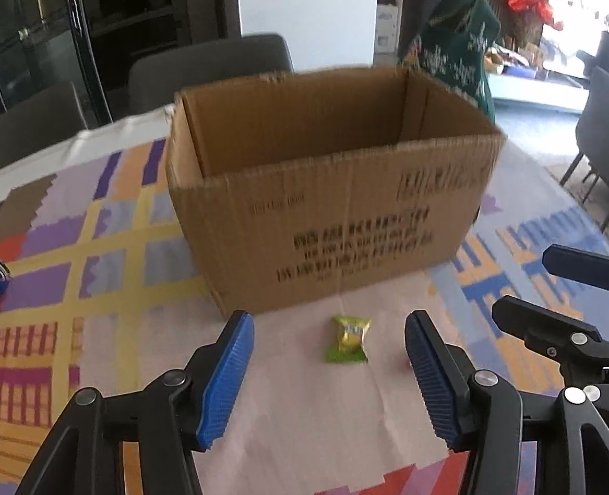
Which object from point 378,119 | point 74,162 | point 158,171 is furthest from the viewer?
point 74,162

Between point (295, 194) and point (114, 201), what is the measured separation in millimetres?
343

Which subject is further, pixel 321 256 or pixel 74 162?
pixel 74 162

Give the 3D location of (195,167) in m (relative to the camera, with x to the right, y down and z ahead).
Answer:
(-0.100, -0.072, 0.274)

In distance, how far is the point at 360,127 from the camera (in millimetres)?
320

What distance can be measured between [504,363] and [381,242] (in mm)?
157

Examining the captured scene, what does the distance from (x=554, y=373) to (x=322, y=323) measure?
22.6cm

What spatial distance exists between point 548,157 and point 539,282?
2.136 meters

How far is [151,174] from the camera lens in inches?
16.88

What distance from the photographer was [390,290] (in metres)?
0.287

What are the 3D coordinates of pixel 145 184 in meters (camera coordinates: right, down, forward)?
(-0.228, -0.087, 0.413)

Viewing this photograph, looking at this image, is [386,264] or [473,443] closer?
[473,443]

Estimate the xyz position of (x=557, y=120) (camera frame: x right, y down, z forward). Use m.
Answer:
(2.325, -1.171, 2.113)

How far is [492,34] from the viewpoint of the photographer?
0.314 m

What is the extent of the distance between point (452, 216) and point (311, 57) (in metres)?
1.316

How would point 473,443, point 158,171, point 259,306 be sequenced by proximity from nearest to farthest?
point 473,443, point 259,306, point 158,171

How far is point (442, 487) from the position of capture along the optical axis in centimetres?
17.0

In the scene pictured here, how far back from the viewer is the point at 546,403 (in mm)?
61

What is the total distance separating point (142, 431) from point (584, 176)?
2.482 m

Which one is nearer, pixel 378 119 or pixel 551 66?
pixel 378 119

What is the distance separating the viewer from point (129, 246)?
1.105 ft

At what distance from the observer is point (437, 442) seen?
194 millimetres

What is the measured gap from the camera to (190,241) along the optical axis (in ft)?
0.615
